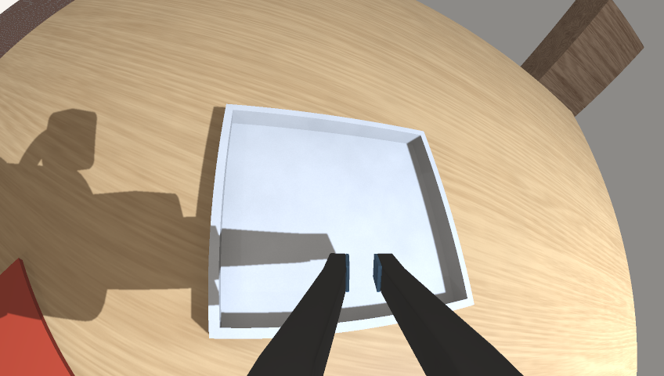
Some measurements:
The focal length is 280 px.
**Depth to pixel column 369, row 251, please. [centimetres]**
17.6cm

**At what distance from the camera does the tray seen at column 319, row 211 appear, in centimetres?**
17.9cm

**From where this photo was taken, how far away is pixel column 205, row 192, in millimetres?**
163mm

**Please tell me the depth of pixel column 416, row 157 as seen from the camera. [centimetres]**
23.5cm

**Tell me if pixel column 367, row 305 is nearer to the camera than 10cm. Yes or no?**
no

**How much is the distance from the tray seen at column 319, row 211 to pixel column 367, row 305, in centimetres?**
6.7cm

